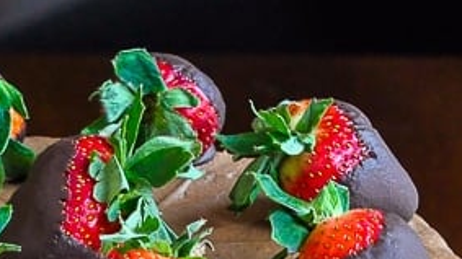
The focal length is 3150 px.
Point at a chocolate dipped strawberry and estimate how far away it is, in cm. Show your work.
Location: (320, 157)
Edges: (221, 136), (415, 186)
Size in the image = sqrt((415 - 221)^2 + (186 - 136)^2) = 200 px
Physical size ≈ 5.7 cm
Distance = focal length * physical size / size in the image = 3150 * 5.7 / 200 = 89.8 cm
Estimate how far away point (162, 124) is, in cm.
91.2
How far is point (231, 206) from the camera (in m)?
0.925
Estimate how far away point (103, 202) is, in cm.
86.8
